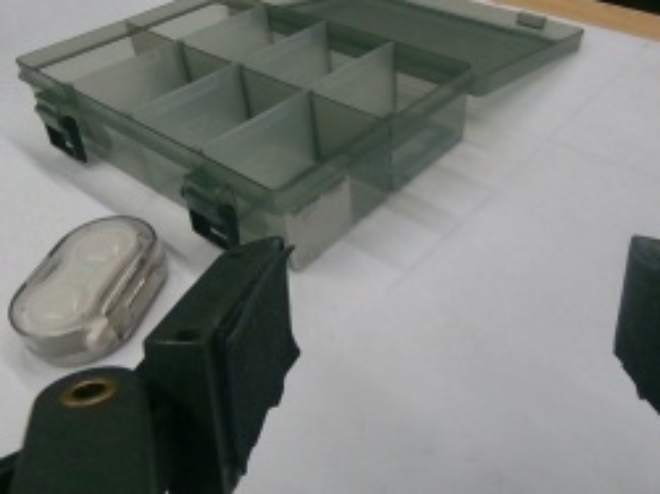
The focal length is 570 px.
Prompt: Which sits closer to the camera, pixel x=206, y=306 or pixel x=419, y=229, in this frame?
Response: pixel x=206, y=306

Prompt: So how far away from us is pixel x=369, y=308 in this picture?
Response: ~22 centimetres

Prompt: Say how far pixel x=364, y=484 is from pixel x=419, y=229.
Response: ~12 centimetres

